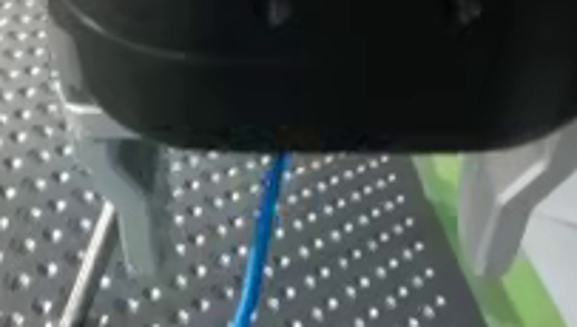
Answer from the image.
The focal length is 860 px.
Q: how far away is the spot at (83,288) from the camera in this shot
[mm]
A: 276
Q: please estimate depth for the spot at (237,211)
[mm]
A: 394
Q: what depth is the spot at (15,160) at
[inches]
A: 14.1
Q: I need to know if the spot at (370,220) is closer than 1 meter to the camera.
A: yes
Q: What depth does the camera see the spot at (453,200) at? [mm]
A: 492
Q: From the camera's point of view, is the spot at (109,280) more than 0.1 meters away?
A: yes
